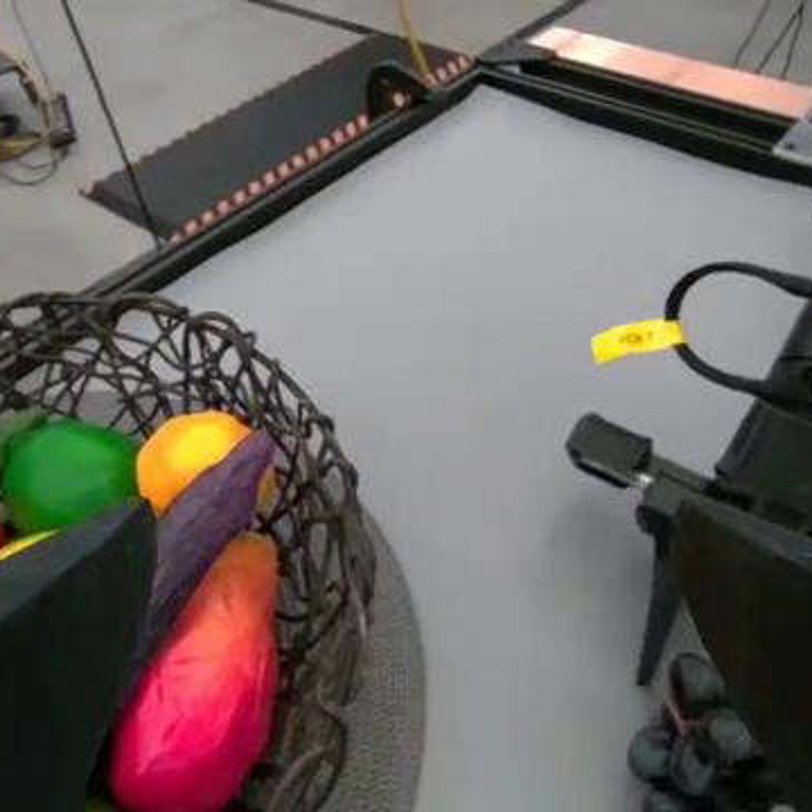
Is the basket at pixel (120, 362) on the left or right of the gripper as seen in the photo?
Left
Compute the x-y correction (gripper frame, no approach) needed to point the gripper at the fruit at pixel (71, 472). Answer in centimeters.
Left: 13.5 centimeters, then down: 8.4 centimeters
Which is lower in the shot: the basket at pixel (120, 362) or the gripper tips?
The gripper tips
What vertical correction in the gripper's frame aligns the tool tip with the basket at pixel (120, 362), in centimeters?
Down: 4.5 centimeters
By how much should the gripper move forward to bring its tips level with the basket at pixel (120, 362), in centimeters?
Approx. 25.6 centimeters
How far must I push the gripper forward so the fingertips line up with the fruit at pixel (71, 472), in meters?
Approx. 0.207 meters
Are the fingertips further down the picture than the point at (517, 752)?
No
